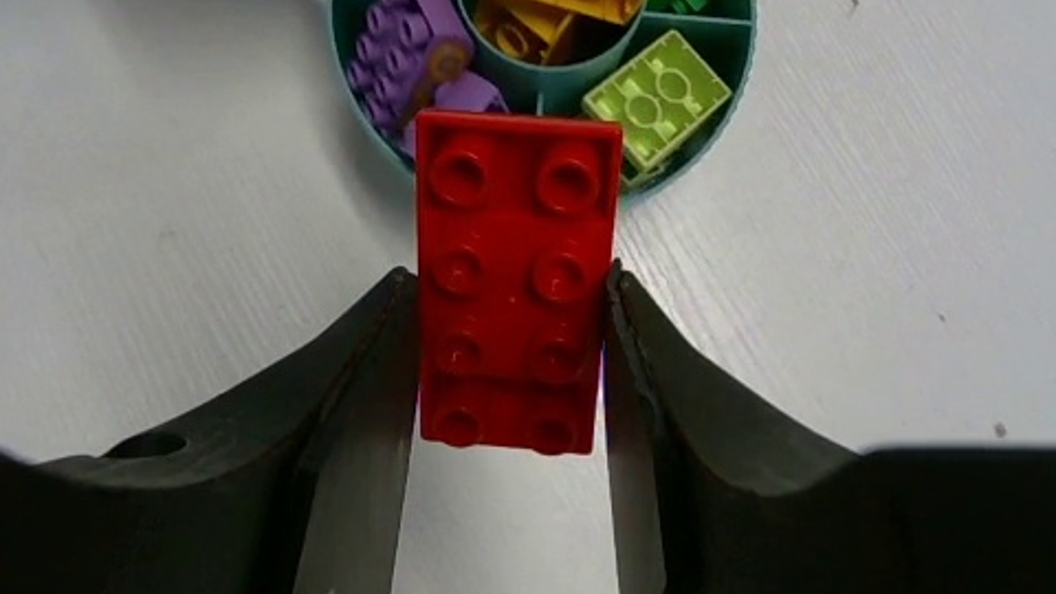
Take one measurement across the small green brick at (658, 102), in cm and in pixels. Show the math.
True size ≈ 3.0 cm
Edge pixels: (625, 65), (688, 136)
Size in pixels = √((688 − 625)² + (136 − 65)²) = 95 px
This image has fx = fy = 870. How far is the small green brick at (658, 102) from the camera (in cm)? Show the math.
Distance from the camera = focal length × true size / size in pixels = 870 × 3.0 / 95 = 27.5 cm
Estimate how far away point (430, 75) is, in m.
0.273
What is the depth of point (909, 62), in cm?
40.8
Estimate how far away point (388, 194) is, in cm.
37.5
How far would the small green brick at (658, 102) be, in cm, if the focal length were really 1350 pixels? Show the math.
Distance from the camera = focal length × true size / size in pixels = 1350 × 3.0 / 95 = 42.6 cm
